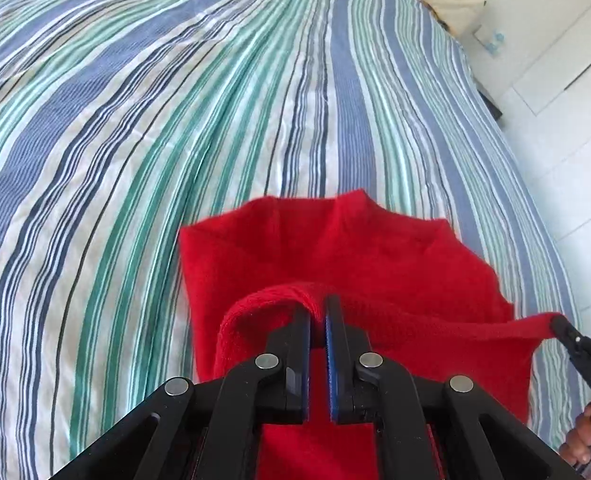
How far is the striped bed at column 153, row 104 from me, looking through this camera? Use a full sentence.

The image puts the striped bed at column 153, row 104 at a depth of 23.8 cm.

Find the red sweater. Give the pixel, then the depth in centimetres.

column 347, row 255, 25.6 cm

Would pixel column 397, row 348 be more than 6.6 cm from the camera in this shot?

Yep.

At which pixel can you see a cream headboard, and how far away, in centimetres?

I don't see a cream headboard.

Pixel column 466, row 96 — depth? Use a full sentence.

The distance between the lens and pixel column 466, row 96 is 86.4 cm.

